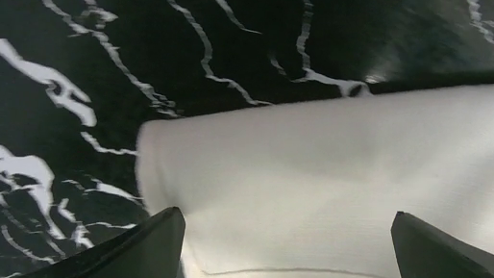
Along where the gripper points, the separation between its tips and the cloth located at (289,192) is 2 cm.
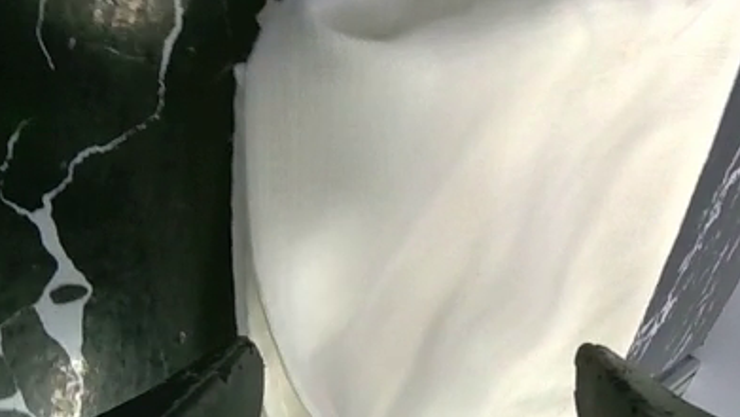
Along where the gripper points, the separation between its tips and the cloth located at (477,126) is 7 cm.
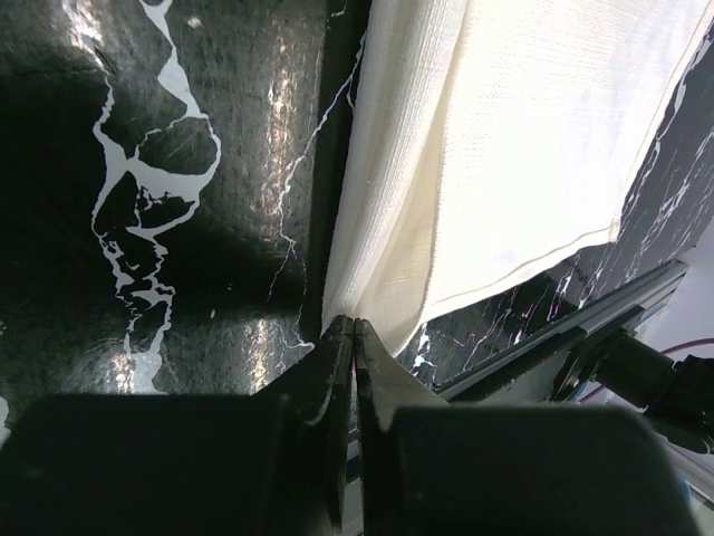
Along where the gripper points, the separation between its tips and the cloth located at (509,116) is 7 cm.
